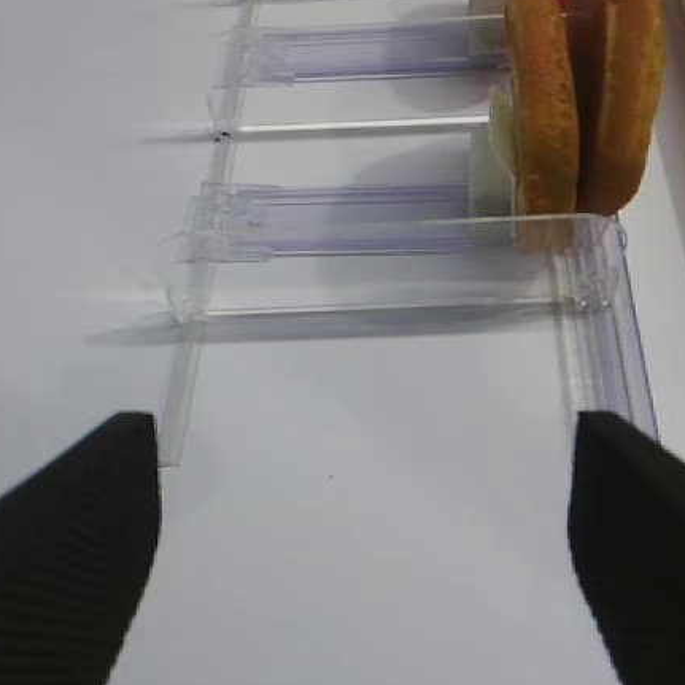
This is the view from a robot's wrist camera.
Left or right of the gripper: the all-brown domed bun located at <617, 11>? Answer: right
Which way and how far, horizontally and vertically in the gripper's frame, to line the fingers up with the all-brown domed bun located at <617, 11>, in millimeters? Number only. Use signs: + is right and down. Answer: [84, -60]
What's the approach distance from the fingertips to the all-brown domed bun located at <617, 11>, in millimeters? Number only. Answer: 168
